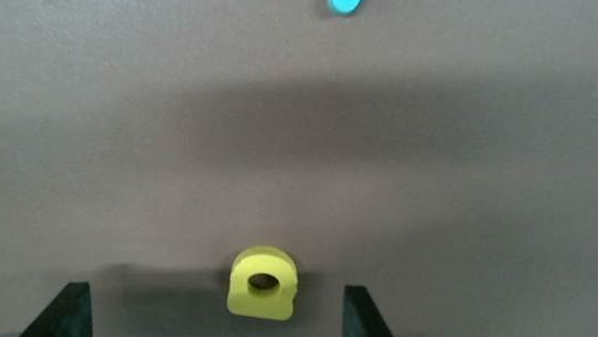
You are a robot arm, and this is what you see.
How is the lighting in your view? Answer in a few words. Dim, with soft shadows
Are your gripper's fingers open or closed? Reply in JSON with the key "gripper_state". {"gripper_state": "open"}
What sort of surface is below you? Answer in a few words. A plain greyish-brown surface
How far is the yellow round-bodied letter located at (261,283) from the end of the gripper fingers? Around 1.6 cm
